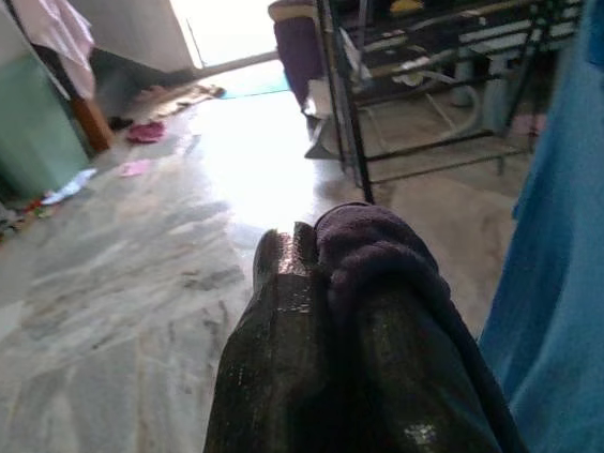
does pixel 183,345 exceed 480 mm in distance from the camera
yes
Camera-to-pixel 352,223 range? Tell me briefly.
74 mm.
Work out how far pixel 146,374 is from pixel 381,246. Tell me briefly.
Best guess: 1057 mm.
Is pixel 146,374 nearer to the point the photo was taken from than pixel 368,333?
no
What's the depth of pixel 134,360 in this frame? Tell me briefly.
Approximately 1039 mm.
